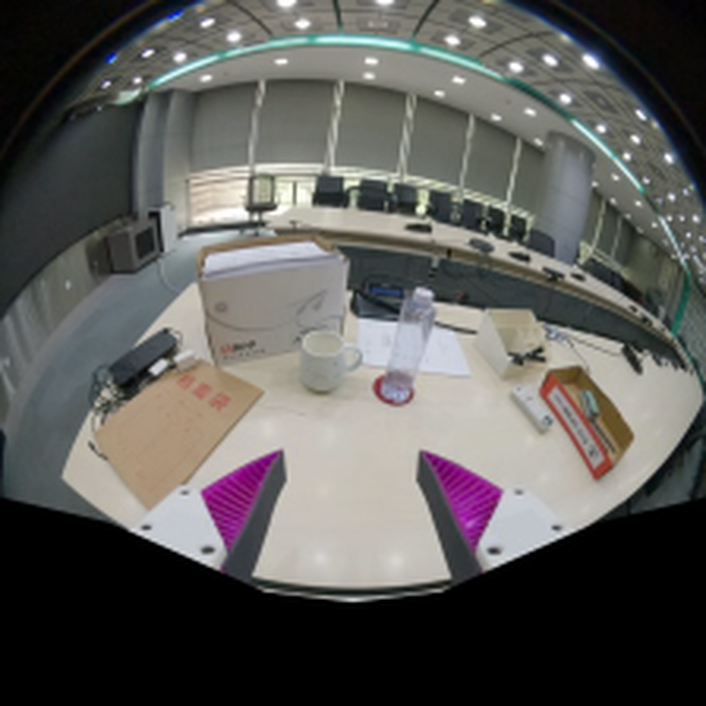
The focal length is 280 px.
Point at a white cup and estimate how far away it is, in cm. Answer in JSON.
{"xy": [323, 367], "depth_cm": 50.9}
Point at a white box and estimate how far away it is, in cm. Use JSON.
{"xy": [247, 313], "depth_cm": 52.5}
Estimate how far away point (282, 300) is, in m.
0.54
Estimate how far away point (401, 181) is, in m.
4.50
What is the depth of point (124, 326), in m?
1.84
